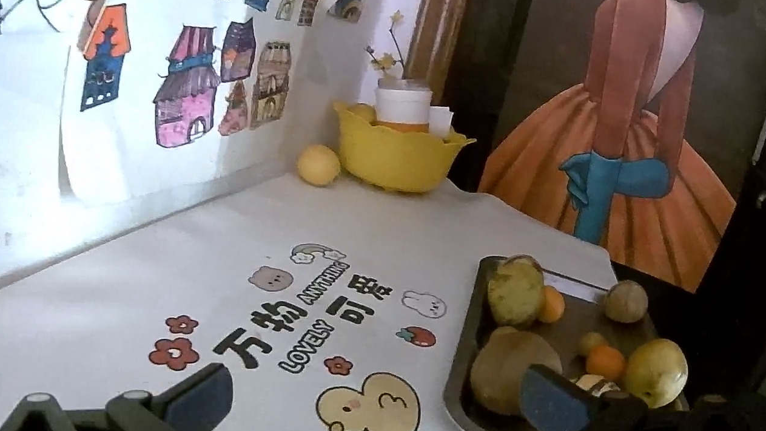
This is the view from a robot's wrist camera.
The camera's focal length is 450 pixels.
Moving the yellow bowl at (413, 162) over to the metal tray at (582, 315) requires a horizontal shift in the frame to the right.
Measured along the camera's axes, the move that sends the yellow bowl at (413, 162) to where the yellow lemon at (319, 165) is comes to 13 centimetres to the left, 1 centimetre down and 3 centimetres back.
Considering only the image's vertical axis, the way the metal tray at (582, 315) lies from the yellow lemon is down.
